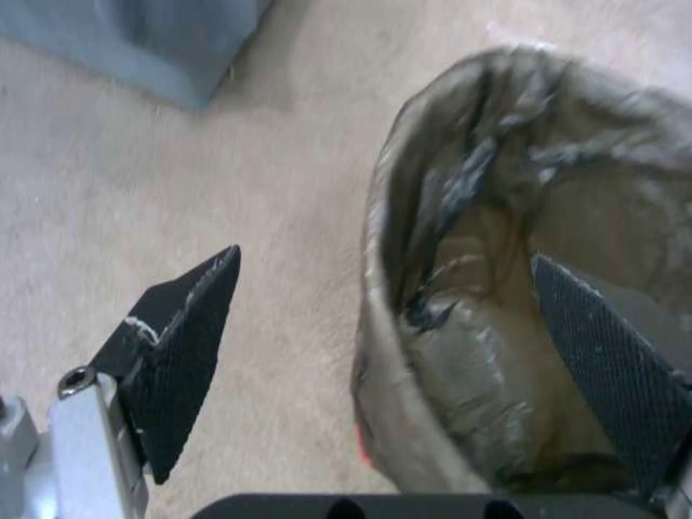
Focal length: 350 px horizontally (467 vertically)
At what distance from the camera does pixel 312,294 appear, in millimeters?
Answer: 444
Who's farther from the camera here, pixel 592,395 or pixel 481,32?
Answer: pixel 481,32
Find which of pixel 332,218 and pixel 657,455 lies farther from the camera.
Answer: pixel 332,218
